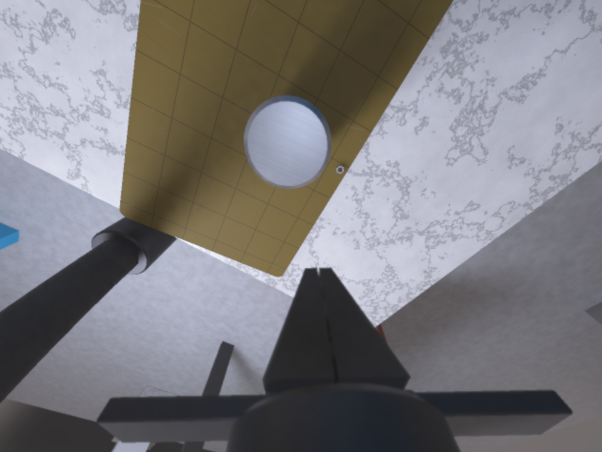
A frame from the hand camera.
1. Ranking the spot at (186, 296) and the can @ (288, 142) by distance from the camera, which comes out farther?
The spot at (186, 296).
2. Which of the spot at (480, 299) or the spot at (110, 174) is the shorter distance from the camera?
The spot at (110, 174).
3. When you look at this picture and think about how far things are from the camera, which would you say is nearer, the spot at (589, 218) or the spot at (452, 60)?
The spot at (452, 60).
